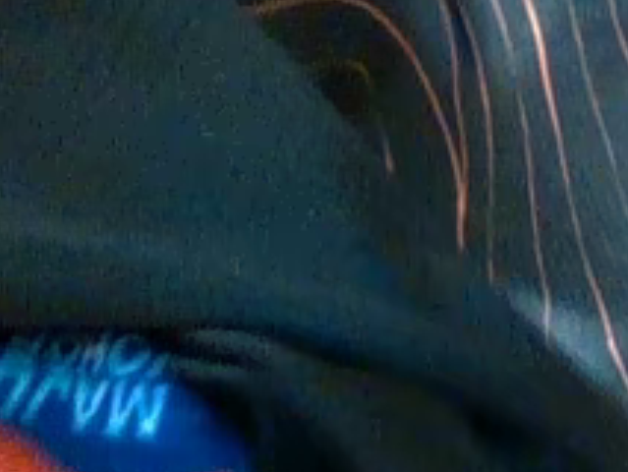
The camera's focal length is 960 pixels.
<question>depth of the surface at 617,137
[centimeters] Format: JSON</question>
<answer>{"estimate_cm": 21.8}</answer>
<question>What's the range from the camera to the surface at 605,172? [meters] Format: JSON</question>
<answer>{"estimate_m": 0.217}</answer>
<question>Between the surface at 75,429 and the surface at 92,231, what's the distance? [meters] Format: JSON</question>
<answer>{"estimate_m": 0.034}</answer>
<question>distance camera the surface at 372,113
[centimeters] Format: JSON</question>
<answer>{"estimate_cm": 20.7}</answer>
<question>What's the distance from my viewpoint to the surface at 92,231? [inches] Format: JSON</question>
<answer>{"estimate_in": 6.4}</answer>
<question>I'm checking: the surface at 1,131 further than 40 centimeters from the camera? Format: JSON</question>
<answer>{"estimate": false}</answer>
